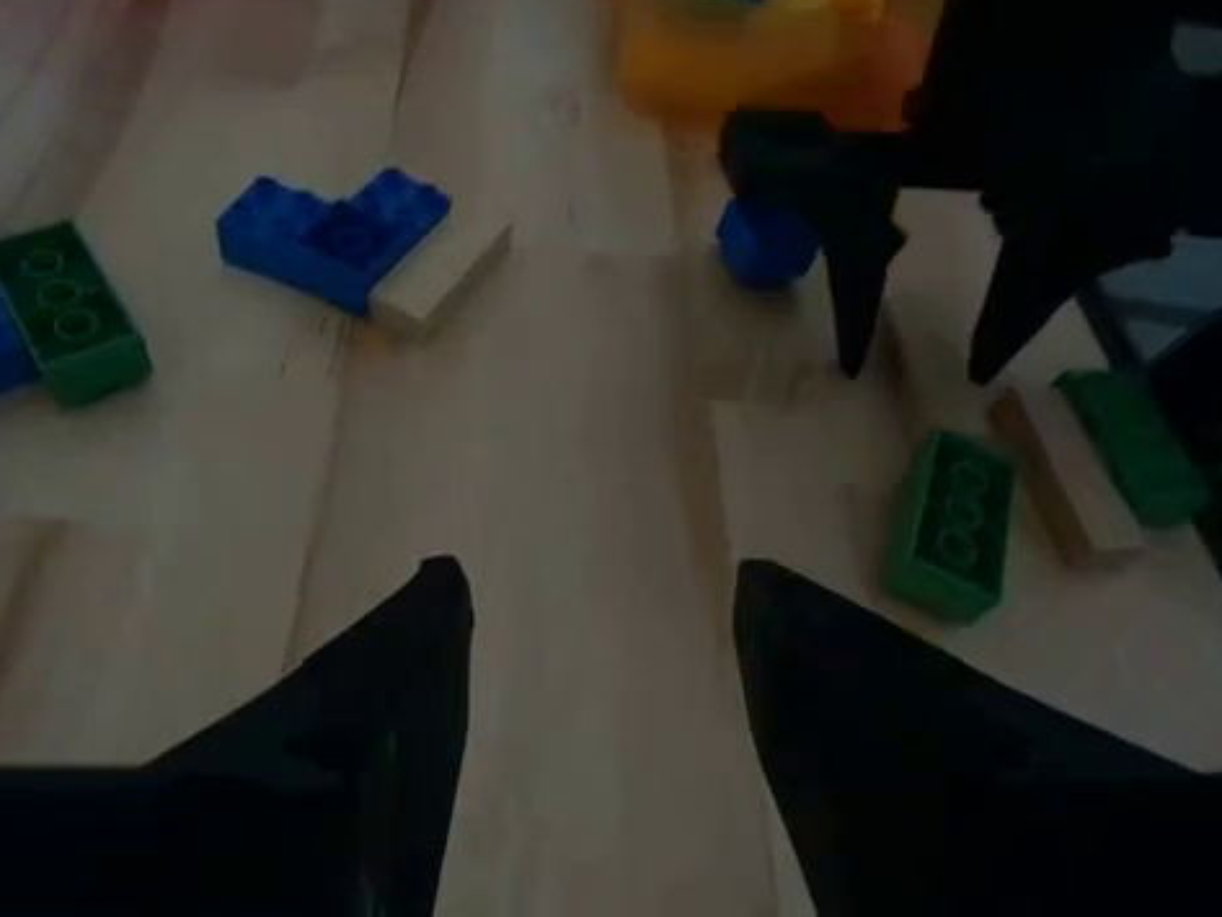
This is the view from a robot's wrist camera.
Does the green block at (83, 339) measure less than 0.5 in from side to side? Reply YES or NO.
NO
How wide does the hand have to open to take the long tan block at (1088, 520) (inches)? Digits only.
1.1
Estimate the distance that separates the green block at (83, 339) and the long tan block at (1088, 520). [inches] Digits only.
13.8
